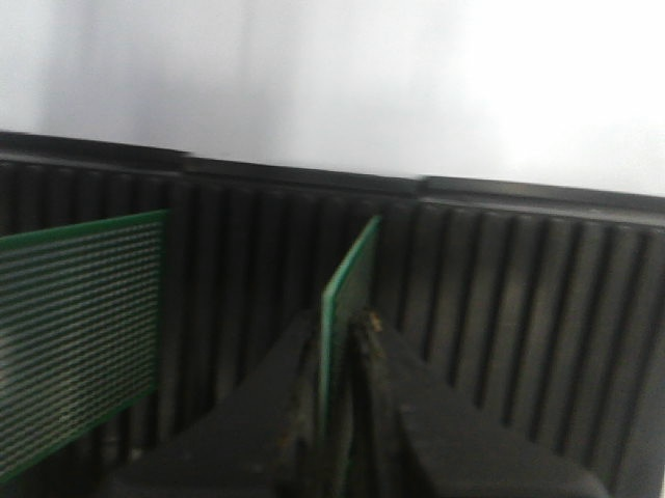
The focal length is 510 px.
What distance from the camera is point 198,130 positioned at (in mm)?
178

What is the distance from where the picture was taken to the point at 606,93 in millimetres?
174

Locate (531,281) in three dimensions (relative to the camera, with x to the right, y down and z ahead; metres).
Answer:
(0.062, 0.017, 0.162)

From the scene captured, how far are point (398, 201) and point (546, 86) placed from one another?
6.5cm

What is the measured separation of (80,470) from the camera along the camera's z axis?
0.090 m

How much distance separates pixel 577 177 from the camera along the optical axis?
0.176 meters

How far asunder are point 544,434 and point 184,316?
124mm

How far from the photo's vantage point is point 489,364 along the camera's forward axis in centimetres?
16.6

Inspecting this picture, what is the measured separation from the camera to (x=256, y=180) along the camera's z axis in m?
0.169

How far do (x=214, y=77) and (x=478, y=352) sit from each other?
12.7 cm

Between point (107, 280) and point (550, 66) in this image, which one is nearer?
point (107, 280)

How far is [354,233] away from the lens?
0.539ft

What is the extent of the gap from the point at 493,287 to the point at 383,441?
0.297 ft

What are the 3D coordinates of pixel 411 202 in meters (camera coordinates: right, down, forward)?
(0.025, -0.008, 0.164)

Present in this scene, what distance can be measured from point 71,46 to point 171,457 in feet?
0.533

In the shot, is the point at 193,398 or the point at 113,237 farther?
the point at 193,398

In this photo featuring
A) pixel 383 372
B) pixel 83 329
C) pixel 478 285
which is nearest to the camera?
pixel 383 372

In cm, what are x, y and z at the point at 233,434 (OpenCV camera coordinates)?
(-1.4, 2.8, 7.0)

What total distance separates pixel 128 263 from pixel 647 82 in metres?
0.177

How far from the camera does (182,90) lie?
17.8 cm

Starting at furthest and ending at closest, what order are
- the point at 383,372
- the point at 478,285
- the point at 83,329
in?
the point at 478,285
the point at 83,329
the point at 383,372

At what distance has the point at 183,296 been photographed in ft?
0.557
